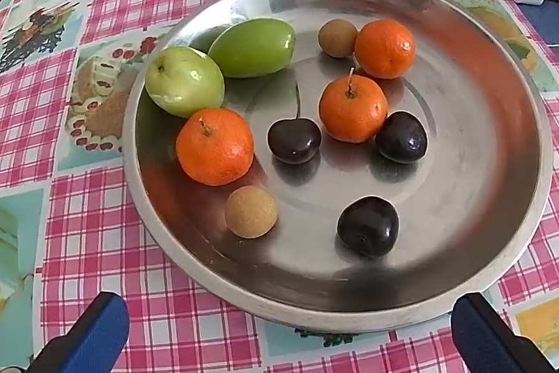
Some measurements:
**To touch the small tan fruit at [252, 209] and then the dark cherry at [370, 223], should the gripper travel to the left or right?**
right

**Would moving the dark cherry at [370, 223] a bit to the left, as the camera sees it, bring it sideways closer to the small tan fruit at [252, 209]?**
yes

